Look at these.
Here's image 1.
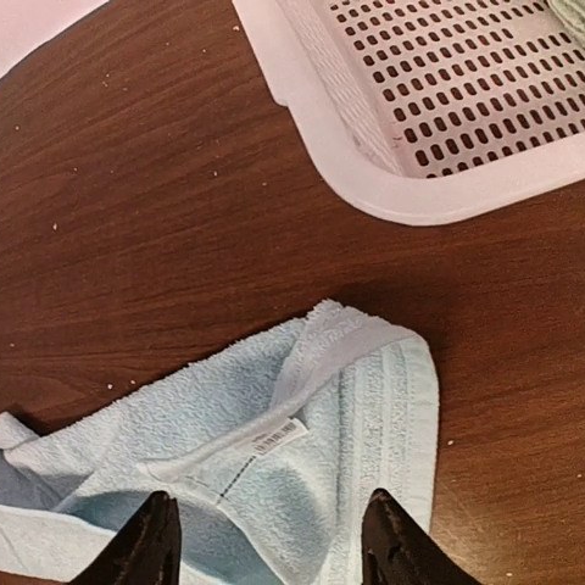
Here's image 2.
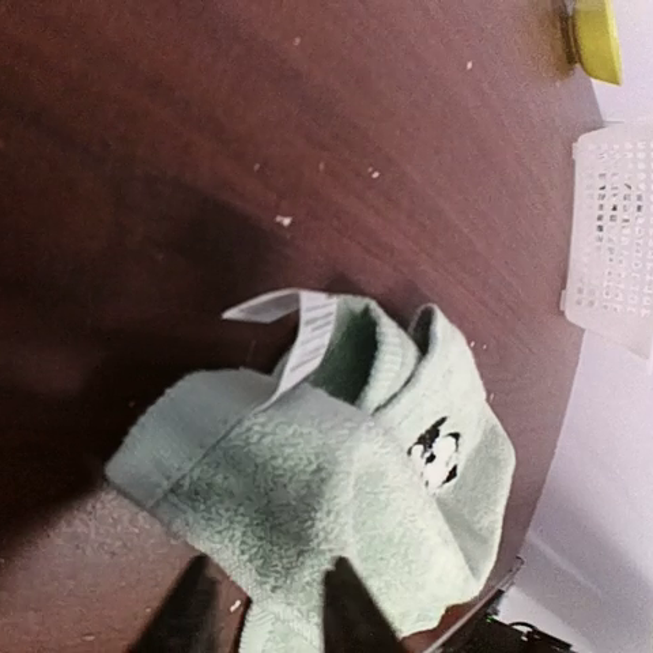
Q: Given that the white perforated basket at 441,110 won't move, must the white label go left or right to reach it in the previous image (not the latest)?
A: right
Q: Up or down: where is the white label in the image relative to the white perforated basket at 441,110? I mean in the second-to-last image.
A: down
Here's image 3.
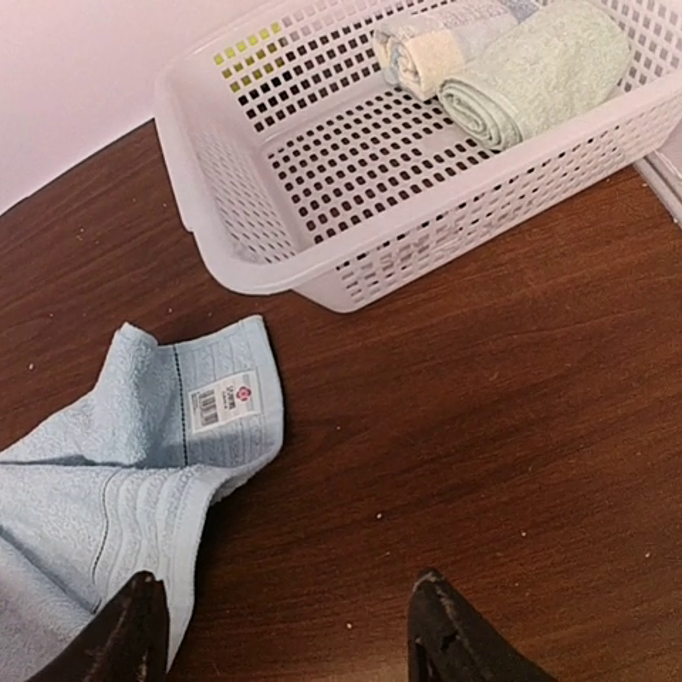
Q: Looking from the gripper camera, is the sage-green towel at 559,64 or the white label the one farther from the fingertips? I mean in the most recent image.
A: the sage-green towel
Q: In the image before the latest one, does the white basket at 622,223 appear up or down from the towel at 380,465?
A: up
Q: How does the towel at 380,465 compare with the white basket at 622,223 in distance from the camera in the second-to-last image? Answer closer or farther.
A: closer
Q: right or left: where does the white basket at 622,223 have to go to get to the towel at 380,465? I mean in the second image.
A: left
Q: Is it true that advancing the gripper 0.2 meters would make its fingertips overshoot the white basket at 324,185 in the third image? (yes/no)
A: no
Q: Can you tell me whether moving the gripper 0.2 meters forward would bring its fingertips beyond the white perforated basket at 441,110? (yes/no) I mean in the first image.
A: yes
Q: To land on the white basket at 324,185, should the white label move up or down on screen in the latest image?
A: up
